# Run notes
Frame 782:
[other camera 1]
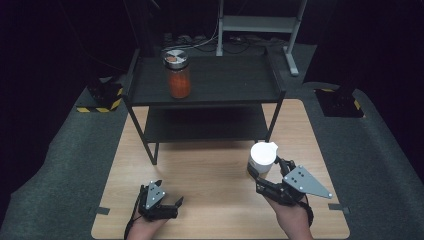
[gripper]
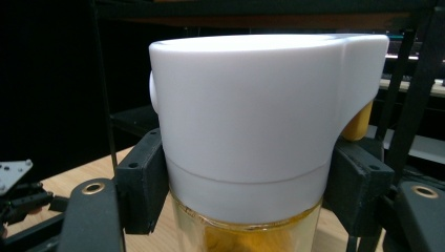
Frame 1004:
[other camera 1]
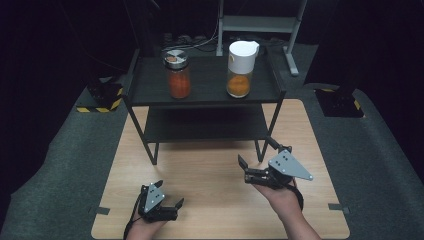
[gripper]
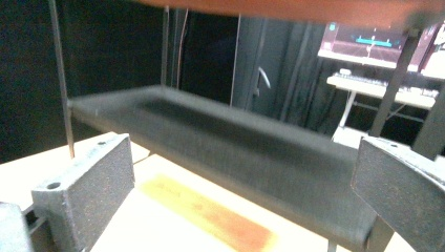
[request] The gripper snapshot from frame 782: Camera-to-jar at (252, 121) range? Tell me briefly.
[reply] Estimated at 5.5 centimeters.
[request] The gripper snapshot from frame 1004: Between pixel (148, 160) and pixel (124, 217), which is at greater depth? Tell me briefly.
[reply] I think pixel (148, 160).
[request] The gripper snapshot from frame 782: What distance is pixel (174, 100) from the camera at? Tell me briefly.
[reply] 6.1 centimeters, roughly.
